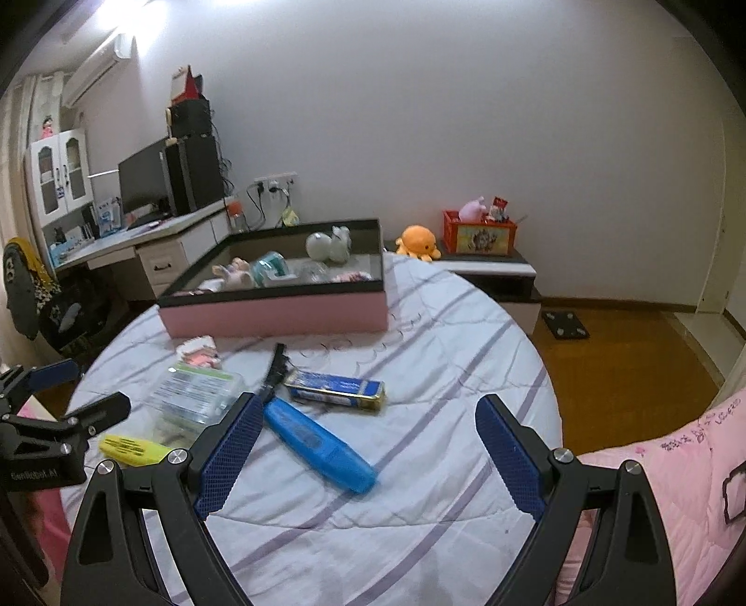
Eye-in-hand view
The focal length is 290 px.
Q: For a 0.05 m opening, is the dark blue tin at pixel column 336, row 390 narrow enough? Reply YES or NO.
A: YES
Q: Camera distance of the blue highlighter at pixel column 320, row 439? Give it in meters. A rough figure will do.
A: 0.18 m
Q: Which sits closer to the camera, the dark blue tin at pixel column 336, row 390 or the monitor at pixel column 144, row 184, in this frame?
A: the dark blue tin
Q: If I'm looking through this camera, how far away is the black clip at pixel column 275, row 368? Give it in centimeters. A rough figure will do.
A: 23 cm
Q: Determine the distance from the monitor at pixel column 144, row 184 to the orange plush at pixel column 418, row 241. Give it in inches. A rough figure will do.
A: 62 in
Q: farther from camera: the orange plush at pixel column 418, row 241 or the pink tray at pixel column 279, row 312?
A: the orange plush
